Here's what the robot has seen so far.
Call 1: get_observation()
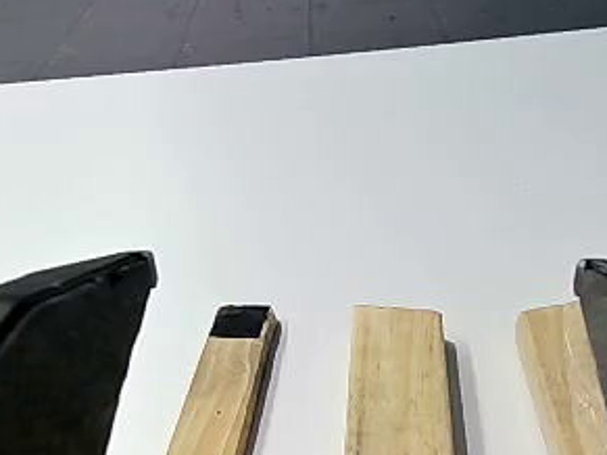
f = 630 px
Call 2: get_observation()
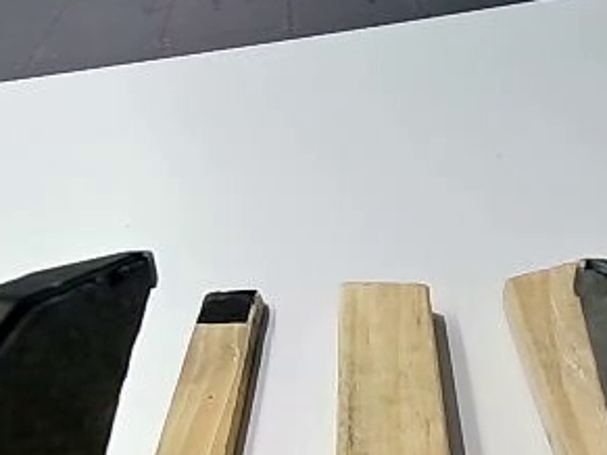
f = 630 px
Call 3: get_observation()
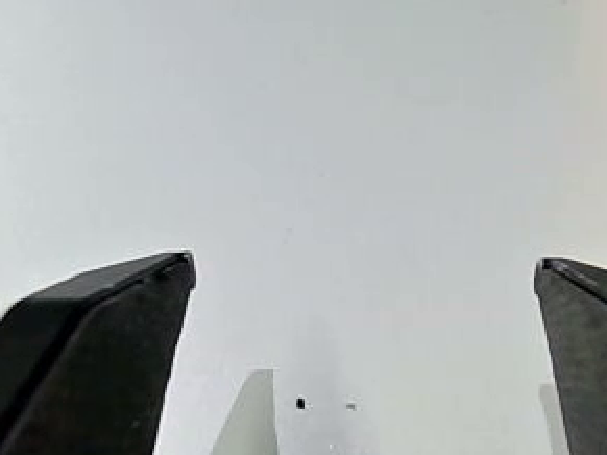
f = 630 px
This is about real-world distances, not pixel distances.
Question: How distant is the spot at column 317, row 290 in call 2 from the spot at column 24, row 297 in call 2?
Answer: About 0.209 m

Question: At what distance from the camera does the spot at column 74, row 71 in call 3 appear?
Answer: About 0.180 m

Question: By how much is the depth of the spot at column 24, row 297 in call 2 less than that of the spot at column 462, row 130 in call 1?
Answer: 0.304 m

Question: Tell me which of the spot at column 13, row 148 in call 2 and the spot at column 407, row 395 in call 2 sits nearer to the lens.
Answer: The spot at column 407, row 395 in call 2

